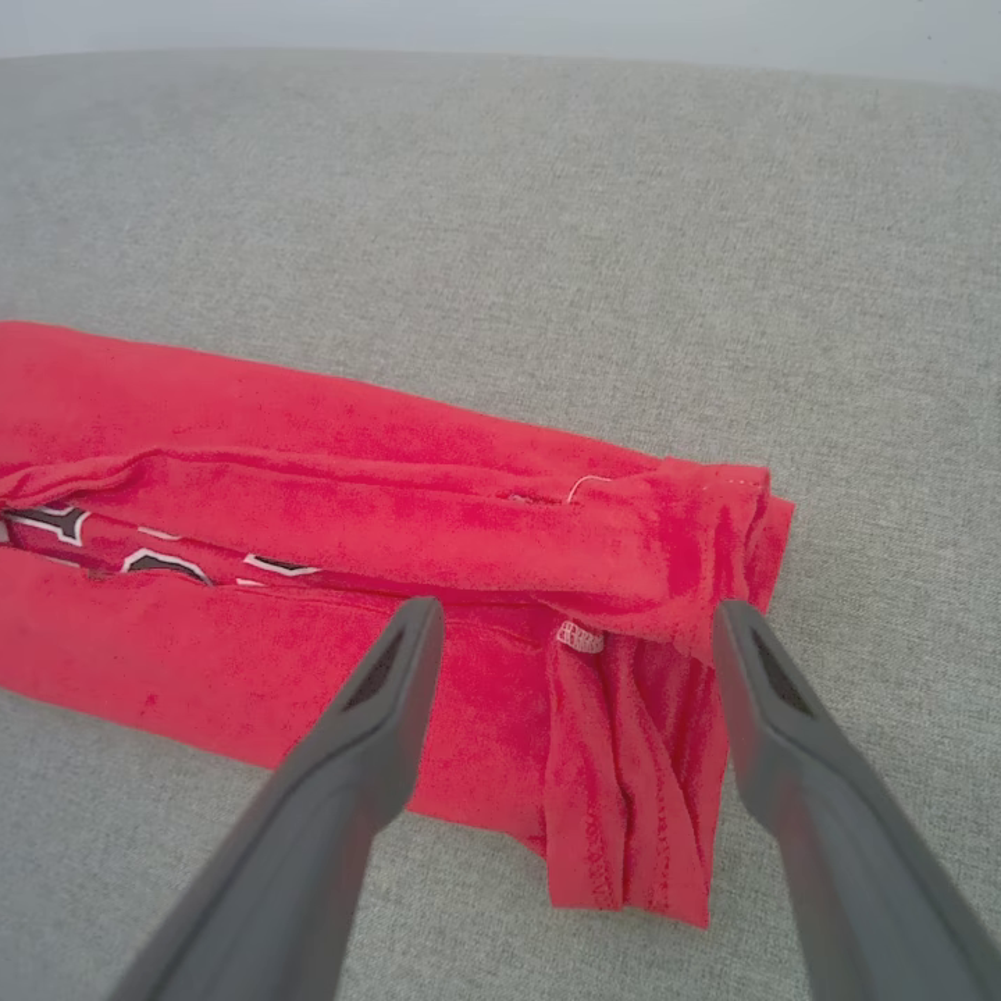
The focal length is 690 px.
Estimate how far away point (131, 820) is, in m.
0.220
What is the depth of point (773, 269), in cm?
27.3
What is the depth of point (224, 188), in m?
0.341
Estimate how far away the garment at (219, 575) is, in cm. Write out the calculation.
True size ≈ 13.3 cm
Edges: (183, 741), (265, 366)
Size in pixels = √((265 - 183)² + (741 - 366)²) = 384 px
Distance = focal length · true size / size in pixels = 690 · 13.3 / 384 = 23.9 cm
